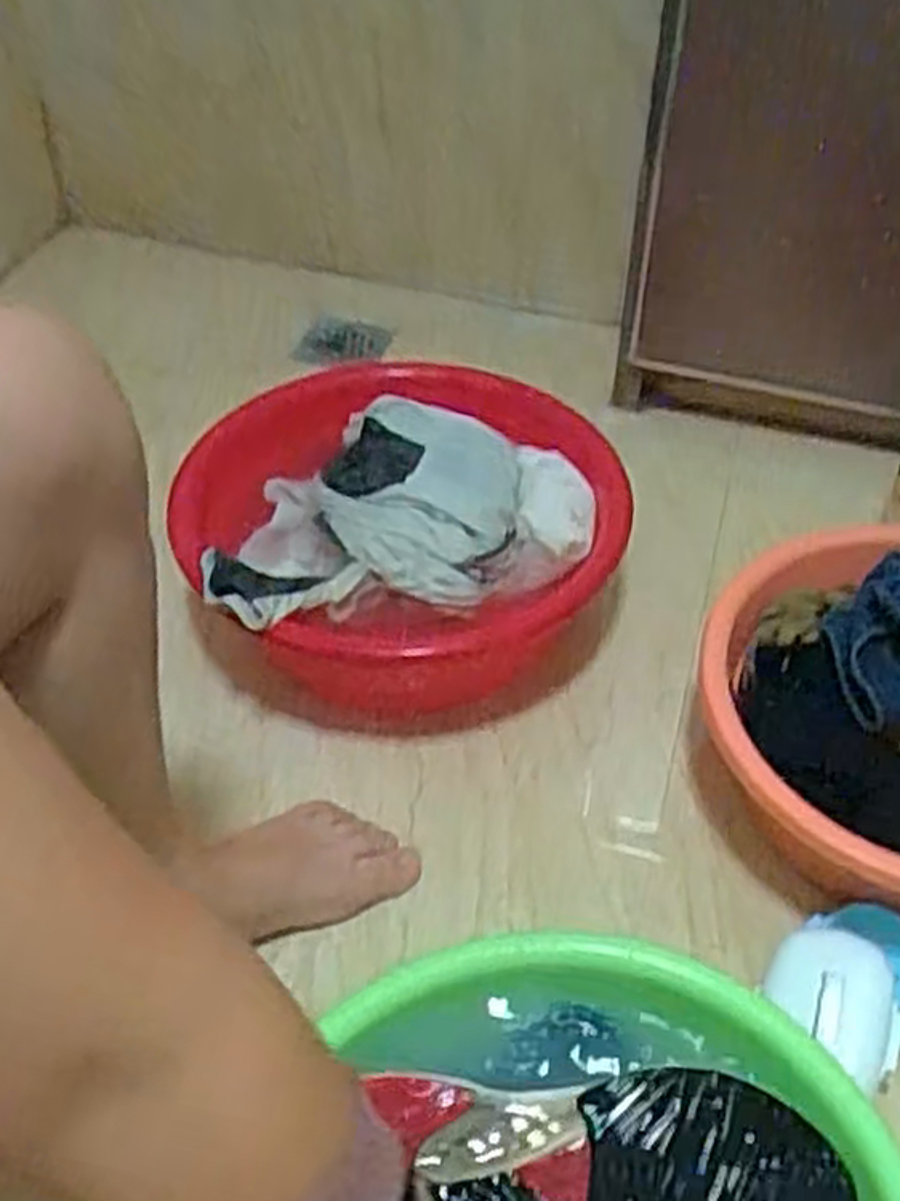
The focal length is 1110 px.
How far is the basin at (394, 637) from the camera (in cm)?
96.6
